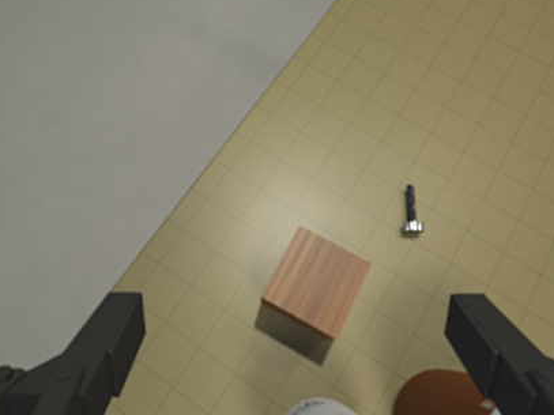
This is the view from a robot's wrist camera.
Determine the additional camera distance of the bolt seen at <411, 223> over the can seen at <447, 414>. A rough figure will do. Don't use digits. ten centimetres
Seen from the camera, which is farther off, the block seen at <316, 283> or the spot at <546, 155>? the spot at <546, 155>
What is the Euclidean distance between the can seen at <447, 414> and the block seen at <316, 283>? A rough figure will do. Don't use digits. nine centimetres
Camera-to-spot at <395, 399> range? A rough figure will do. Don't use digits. twenty-nine centimetres
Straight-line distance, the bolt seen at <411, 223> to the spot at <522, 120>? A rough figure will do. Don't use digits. fourteen centimetres
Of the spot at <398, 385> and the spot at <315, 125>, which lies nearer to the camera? the spot at <398, 385>
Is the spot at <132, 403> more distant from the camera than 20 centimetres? yes
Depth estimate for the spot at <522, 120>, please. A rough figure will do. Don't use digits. thirty-six centimetres
